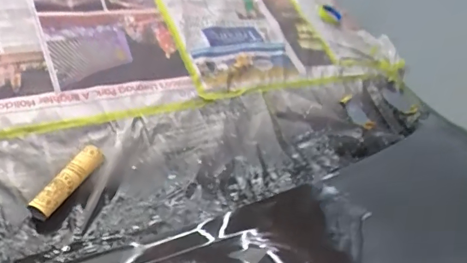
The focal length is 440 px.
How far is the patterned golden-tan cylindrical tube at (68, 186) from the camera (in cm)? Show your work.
Edge pixels: (99, 148), (32, 216)
True span ≈ 15.4 cm
Span in pixels = √((99 - 32)² + (216 - 148)²) = 95 px
Depth = focal length · true span / span in pixels = 440 · 15.4 / 95 = 71.3 cm
